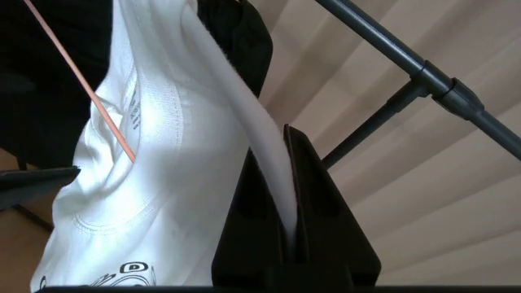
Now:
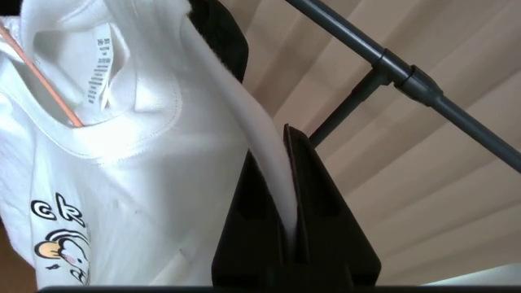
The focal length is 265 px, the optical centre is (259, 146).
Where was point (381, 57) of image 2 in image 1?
[422, 69]
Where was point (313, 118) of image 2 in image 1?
[332, 123]
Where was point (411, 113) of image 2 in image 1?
[436, 123]
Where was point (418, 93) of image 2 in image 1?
[457, 106]
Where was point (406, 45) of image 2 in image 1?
[436, 54]
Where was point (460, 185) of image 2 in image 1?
[483, 198]
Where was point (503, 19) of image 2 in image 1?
out of view
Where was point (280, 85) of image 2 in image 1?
[301, 88]
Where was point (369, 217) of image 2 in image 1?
[384, 225]
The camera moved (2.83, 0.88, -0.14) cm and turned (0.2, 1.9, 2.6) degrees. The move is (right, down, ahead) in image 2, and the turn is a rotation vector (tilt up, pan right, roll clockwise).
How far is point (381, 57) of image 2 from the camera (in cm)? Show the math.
Match in image 1: (422, 69)
Lens distortion: small
With the camera's turn undone = (422, 69) rotated by (-0.2, -1.9, -2.6) degrees = (406, 65)
Shift in x = 406 - 381 = 25 px
Pixels from centre = 406 - 259 = 147 px
Depth = (focal length * move right - pixels from centre * move ahead) / shift = (265 * 2.83 - 147 * (-0.14)) / 25 = (749.95 - (-20.58)) / 25 = 770.53 / 25 = 30.8 cm
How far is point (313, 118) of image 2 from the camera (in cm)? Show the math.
Match in image 1: (332, 123)
Lens distortion: small
With the camera's turn undone = (332, 123) rotated by (-0.2, -1.9, -2.6) degrees = (322, 121)
Shift in x = 322 - 313 = 9 px, too small to triangulate
Depth ≈ 81.1 cm
